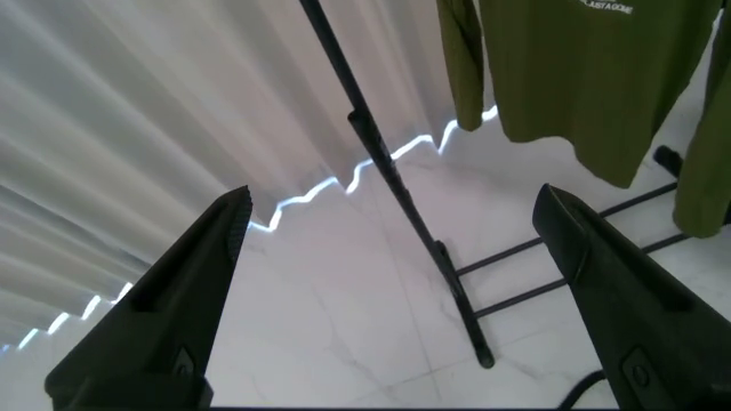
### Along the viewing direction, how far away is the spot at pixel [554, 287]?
102.5 cm.

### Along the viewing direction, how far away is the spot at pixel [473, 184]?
132.8 cm.

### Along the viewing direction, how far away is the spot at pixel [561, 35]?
54.9 cm.

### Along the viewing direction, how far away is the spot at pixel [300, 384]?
115.2 cm.

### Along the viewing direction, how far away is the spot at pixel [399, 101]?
139.4 cm.

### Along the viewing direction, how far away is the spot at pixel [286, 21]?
109.7 cm.

